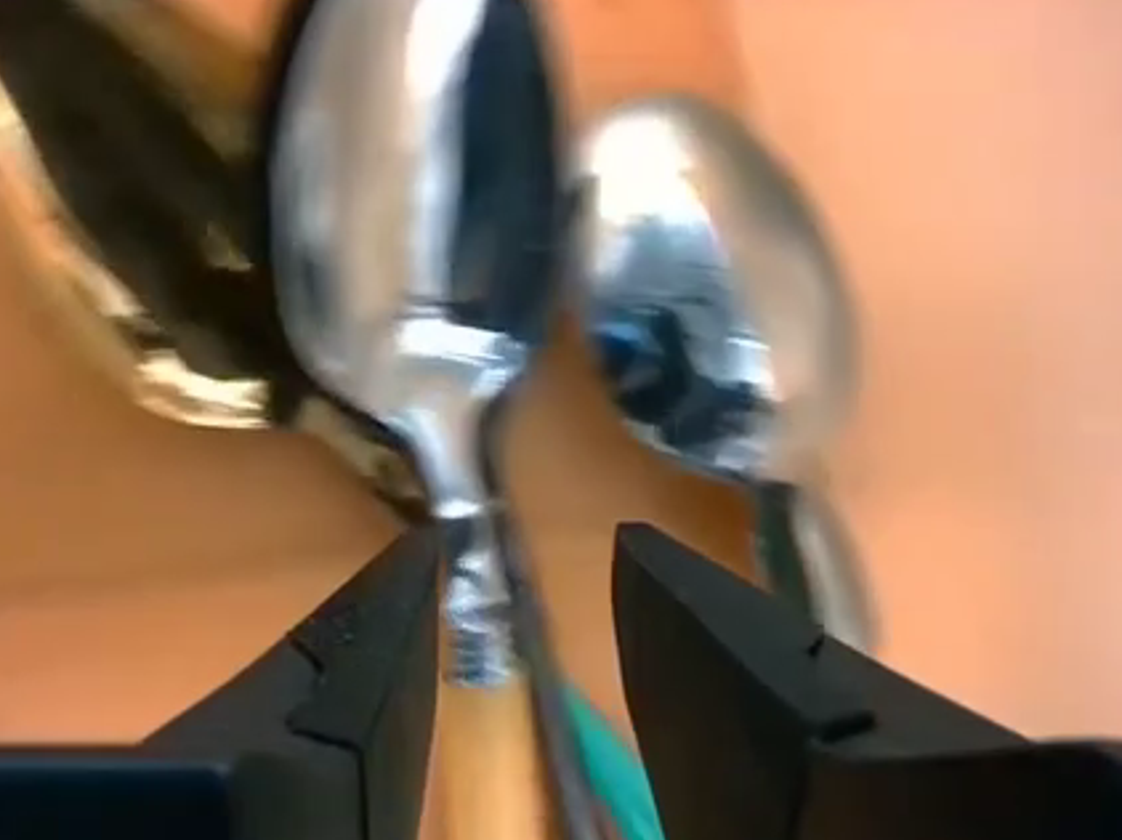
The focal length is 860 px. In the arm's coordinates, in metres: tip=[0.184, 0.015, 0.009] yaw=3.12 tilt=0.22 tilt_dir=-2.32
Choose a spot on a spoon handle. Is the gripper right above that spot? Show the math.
Spoon handle: pixel (471, 620)
Where the gripper would land: (528, 559)
Offset right in the picture ≈ -0.008 m
Offset up in the picture ≈ -0.005 m
Picture right, in the arm's axes = (cos(yaw), sin(yaw)) = (cos(3.12), sin(3.12)) = (-1.000, 0.022)
Picture up, in the arm's axes = (-sin(yaw), cos(yaw)) = (-0.022, -1.000)
Move = offset right * picture right + offset up * picture up = -0.008 * (-1.000, 0.022) + (-0.005) * (-0.022, -1.000) = (0.008, 0.005) m
Goal = tip + move = (0.184, 0.015) + (0.008, 0.005) = (0.192, 0.020) m
Length of the move = sqrt(0.008^2 + 0.005^2) = 0.009 m
Lined up (within 0.02 m)? 0.009 < 0.02, so yes
